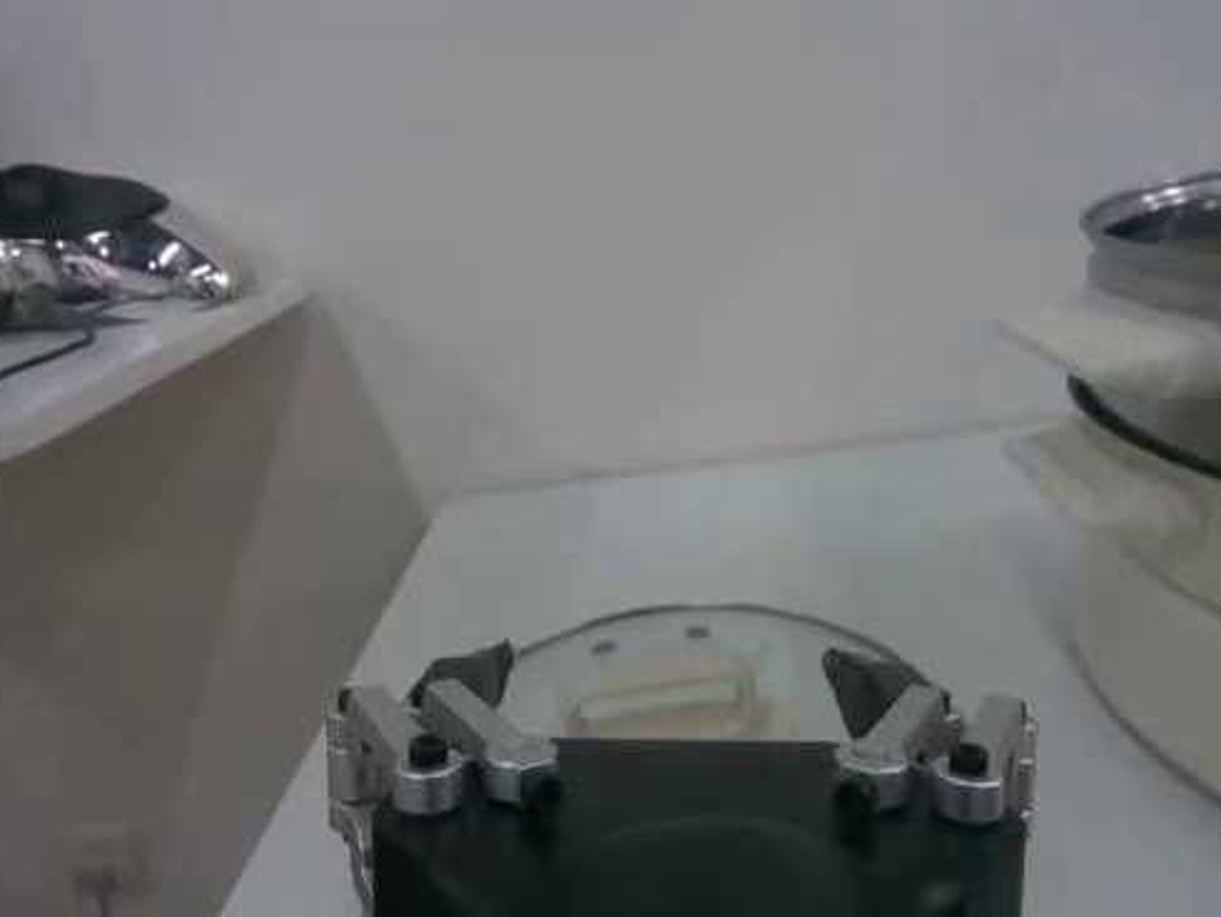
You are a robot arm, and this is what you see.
Measure longest side of the handle @ [1120, 502].
a. 31.3 cm
b. 12.4 cm
c. 7.8 cm
d. 19.7 cm
c. 7.8 cm
How far is the handle @ [1120, 502] from where the picture was taken?
a. 30.3 cm
b. 17.4 cm
c. 5.7 cm
d. 10.0 cm
a. 30.3 cm
Estimate how far from the lens the lid @ [676, 669] is.
a. 159.3 cm
b. 35.8 cm
c. 75.6 cm
b. 35.8 cm
